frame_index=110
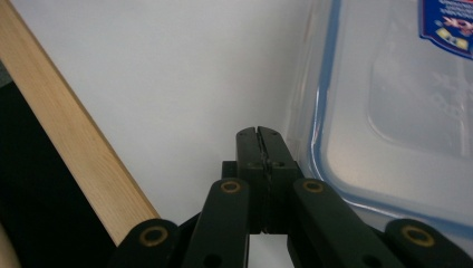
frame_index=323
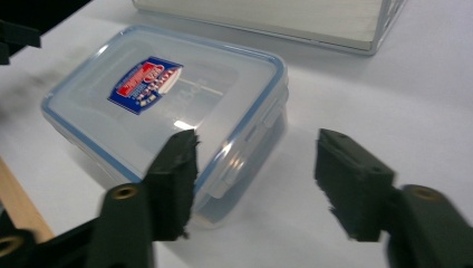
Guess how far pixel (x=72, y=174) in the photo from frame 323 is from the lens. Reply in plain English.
Seen from the camera, pixel (x=72, y=174) in the photo from frame 323 lies at a depth of 25.7 centimeters.

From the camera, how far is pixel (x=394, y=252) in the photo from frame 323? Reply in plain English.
Pixel (x=394, y=252) in the photo from frame 323 sits 6.6 centimeters from the camera.

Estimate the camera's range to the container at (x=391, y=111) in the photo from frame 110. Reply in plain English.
The container at (x=391, y=111) in the photo from frame 110 appears at a camera distance of 16.8 centimeters.

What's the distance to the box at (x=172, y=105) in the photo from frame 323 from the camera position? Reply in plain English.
In camera coordinates, the box at (x=172, y=105) in the photo from frame 323 has a depth of 17.0 centimeters.

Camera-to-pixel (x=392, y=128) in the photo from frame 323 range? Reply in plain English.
In camera coordinates, pixel (x=392, y=128) in the photo from frame 323 has a depth of 19.5 centimeters.

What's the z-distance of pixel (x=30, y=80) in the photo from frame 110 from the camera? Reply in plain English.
Pixel (x=30, y=80) in the photo from frame 110 lies at roughly 16.5 centimeters from the camera.

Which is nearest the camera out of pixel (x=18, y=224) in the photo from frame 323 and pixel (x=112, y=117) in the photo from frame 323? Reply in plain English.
Of pixel (x=18, y=224) in the photo from frame 323 and pixel (x=112, y=117) in the photo from frame 323, nearest the camera position is pixel (x=112, y=117) in the photo from frame 323.

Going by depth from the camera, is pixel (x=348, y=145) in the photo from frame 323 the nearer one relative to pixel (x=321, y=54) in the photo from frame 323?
Yes.

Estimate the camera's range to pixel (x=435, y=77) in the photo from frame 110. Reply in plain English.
The depth of pixel (x=435, y=77) in the photo from frame 110 is 17.7 centimeters.

